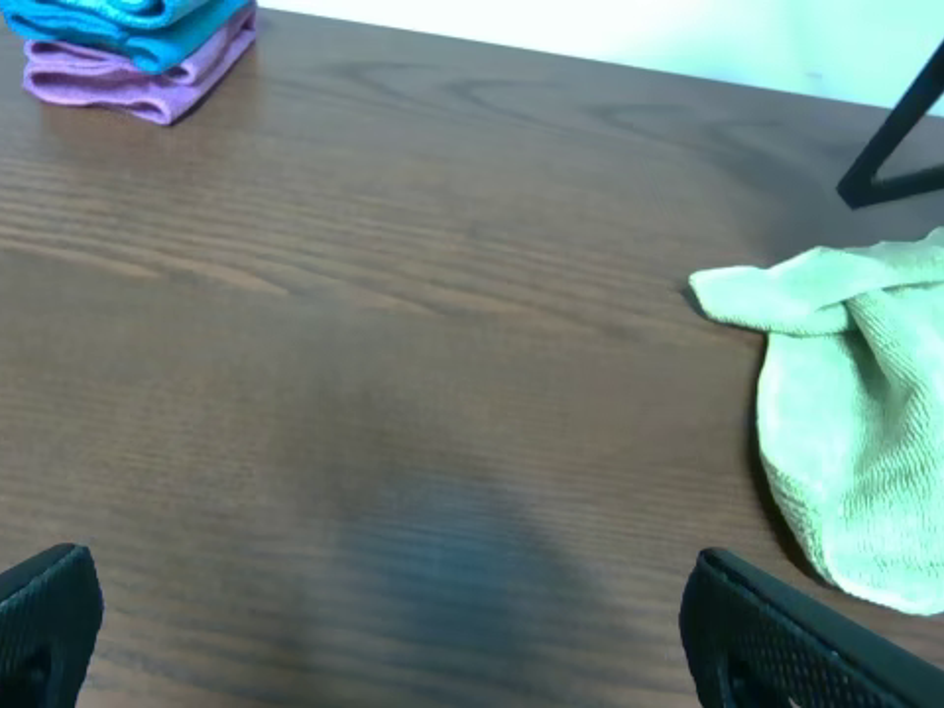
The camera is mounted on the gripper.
Q1. How far forward until the jaws are level with the blue cloth at pixel (109,38)? A rough figure will do. Write numbers in words.
A1. thirty-four centimetres

Q2. I'd like to know the vertical offset, gripper frame, from my fingers' line to the blue cloth at pixel (109,38). A rough figure will do. Write numbers in words.
A2. eight centimetres up

Q3. quick check: the blue cloth at pixel (109,38) left or right of the tool tip
A3. left

